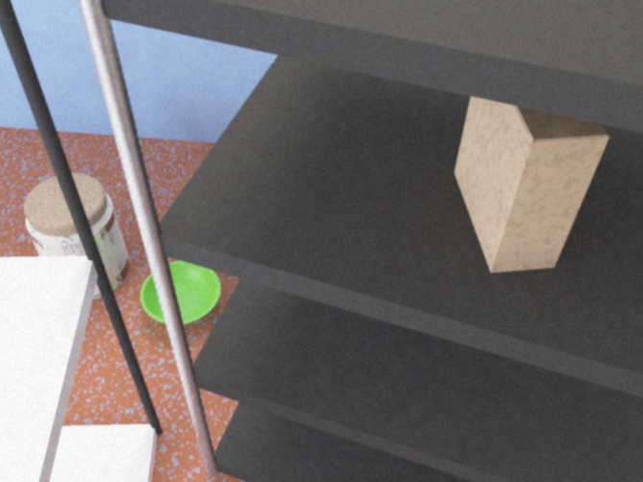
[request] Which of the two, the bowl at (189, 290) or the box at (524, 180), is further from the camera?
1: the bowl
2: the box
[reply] 1
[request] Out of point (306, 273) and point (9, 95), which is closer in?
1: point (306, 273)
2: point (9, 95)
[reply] 1
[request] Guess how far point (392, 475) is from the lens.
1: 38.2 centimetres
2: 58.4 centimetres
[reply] 2
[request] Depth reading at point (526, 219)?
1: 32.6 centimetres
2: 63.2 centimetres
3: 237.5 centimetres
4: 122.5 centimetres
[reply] 1
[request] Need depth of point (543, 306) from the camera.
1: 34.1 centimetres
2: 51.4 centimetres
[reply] 1
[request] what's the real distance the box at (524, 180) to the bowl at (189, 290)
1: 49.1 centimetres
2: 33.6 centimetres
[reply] 1
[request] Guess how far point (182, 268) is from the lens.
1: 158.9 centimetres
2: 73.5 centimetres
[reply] 2
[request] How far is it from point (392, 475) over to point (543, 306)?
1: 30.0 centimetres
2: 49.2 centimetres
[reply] 1
